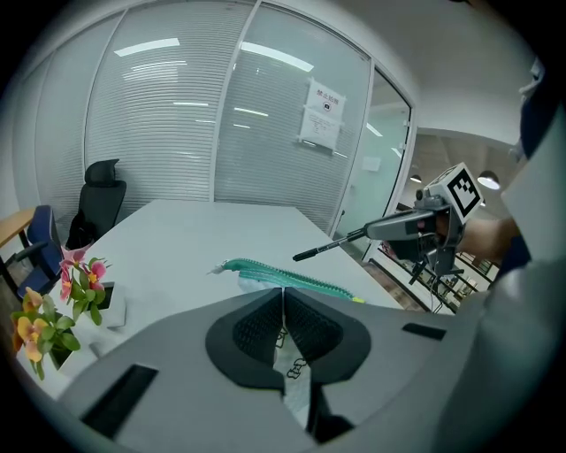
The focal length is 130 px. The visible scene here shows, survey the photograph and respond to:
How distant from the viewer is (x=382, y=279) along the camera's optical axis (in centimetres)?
162.4

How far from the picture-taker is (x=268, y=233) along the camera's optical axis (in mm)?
572

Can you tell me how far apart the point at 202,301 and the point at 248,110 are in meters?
0.960

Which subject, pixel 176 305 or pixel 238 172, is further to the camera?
pixel 238 172

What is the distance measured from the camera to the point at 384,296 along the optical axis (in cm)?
32.7

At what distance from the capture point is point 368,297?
0.323m

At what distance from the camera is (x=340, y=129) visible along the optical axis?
884mm

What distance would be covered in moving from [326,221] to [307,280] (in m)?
1.188

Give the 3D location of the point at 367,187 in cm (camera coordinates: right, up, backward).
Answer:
(133.1, 57.6, -184.8)

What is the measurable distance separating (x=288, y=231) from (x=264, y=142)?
1.968ft

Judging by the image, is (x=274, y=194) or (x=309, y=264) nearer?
(x=309, y=264)

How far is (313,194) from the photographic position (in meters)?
1.065

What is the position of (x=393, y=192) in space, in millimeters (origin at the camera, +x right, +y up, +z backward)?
(1550, 437, -1515)

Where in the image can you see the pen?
(332, 244)

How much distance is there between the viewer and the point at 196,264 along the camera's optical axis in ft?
1.080

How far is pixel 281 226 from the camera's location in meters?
0.652

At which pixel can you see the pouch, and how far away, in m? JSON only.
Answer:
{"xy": [284, 276], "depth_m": 0.130}

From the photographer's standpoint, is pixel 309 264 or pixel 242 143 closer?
pixel 309 264

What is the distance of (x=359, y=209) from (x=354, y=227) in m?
0.334
